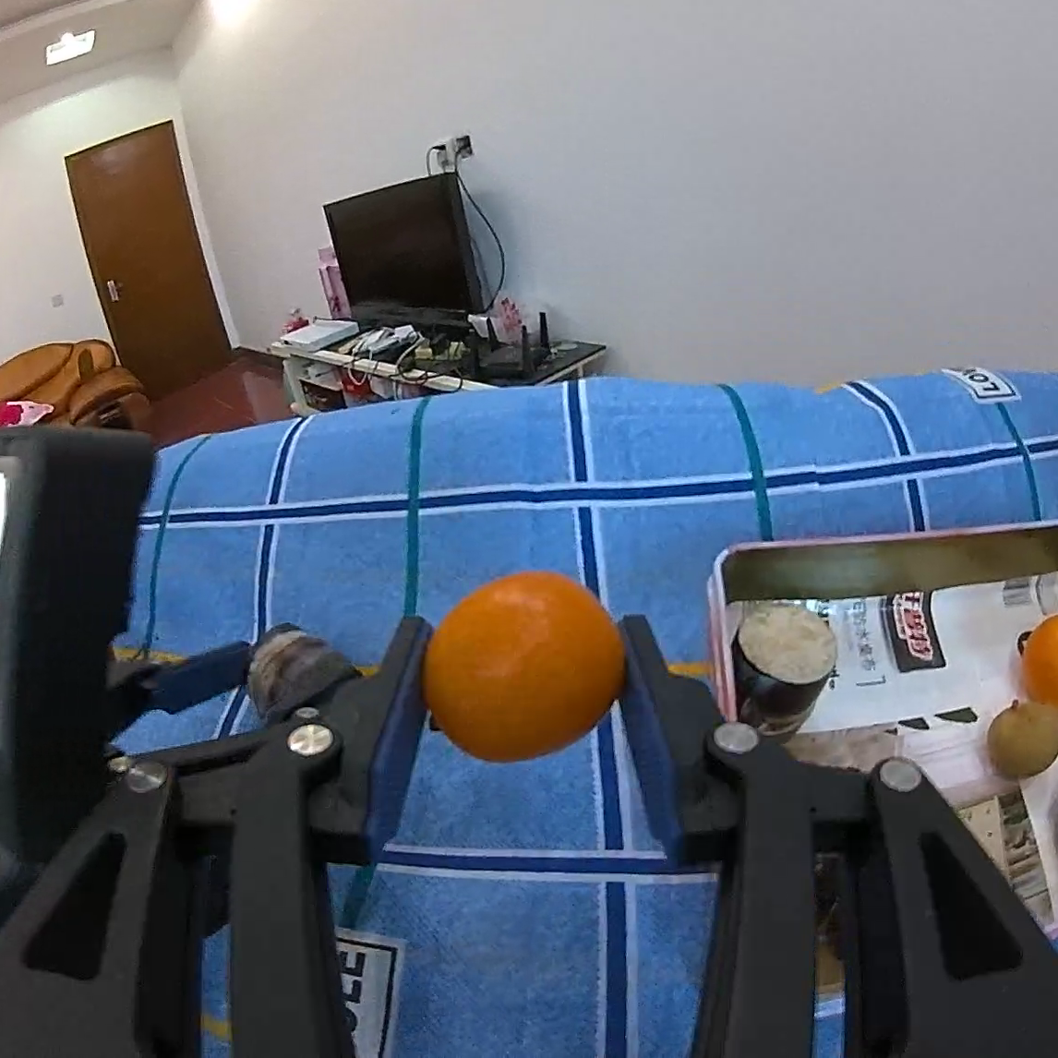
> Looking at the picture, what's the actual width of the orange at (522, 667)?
Approx. 37 mm
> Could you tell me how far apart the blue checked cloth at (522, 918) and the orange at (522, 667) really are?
Approx. 98 mm
